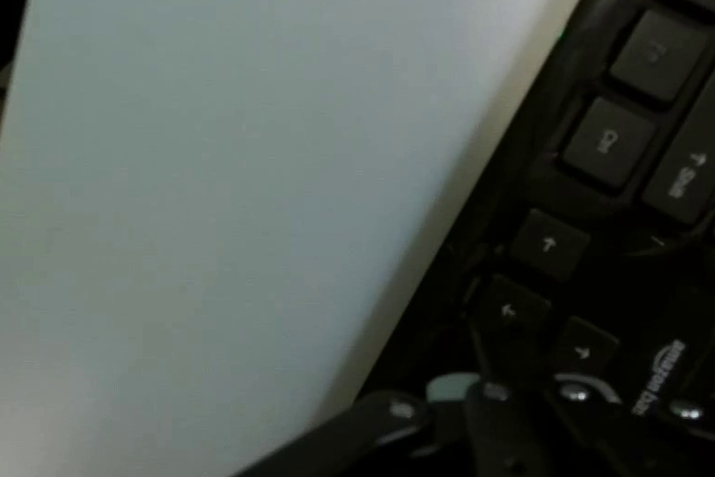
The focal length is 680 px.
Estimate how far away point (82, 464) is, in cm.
20.6
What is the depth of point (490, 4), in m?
0.185
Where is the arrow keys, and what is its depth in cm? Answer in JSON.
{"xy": [550, 244], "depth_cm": 17.0}
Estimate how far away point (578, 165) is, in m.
0.168
